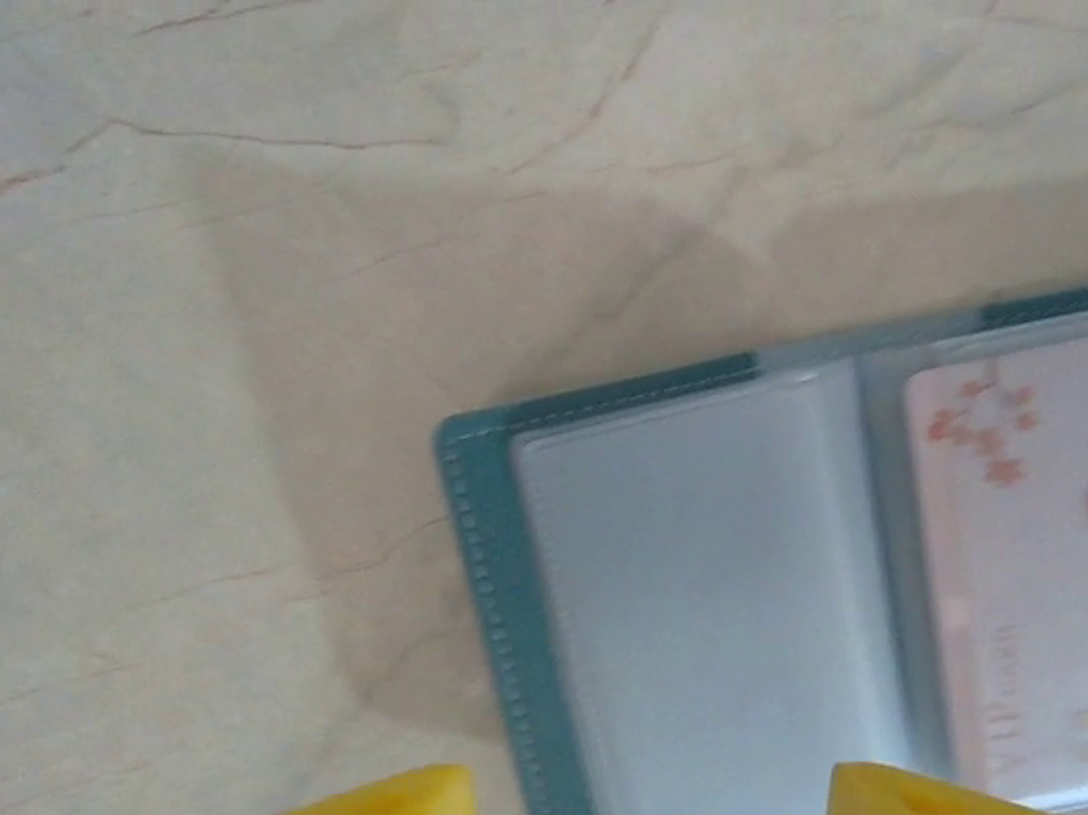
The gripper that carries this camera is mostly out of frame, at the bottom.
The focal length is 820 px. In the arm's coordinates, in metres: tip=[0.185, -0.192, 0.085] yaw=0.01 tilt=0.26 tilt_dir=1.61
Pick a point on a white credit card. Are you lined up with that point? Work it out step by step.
White credit card: at (1080, 528)
Spot straight below the gripper: (651, 636)
Offset right in the picture ≈ 0.079 m
Offset up in the picture ≈ 0.018 m
Picture right, in the arm's axes = (cos(yaw), sin(yaw)) = (cos(0.01), sin(0.01)) = (1.000, 0.010)
Picture up, in the arm's axes = (-sin(yaw), cos(yaw)) = (-0.010, 1.000)
Move = offset right · picture right + offset up · picture up = 0.079 · (1.000, 0.010) + 0.018 · (-0.010, 1.000) = (0.079, 0.019) m
New position = tip + move = (0.185, -0.192) + (0.079, 0.019) = (0.264, -0.173) m
Distance to move = √(0.079² + 0.019²) = 0.081 m
Lined up (within 0.02 m)? 0.081 ≥ 0.02, so no
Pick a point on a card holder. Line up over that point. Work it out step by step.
Card holder: at (704, 547)
Spot straight below the gripper: (651, 636)
Offset right in the picture ≈ 0.010 m
Offset up in the picture ≈ 0.017 m
Picture right, in the arm's axes = (cos(yaw), sin(yaw)) = (cos(0.01), sin(0.01)) = (1.000, 0.010)
Picture up, in the arm's axes = (-sin(yaw), cos(yaw)) = (-0.010, 1.000)
Move = offset right · picture right + offset up · picture up = 0.010 · (1.000, 0.010) + 0.017 · (-0.010, 1.000) = (0.010, 0.017) m
New position = tip + move = (0.185, -0.192) + (0.010, 0.017) = (0.195, -0.175) m
Distance to move = √(0.010² + 0.017²) = 0.01972 m
Lined up already (within 0.02 m)? 0.01972 < 0.02, so yes
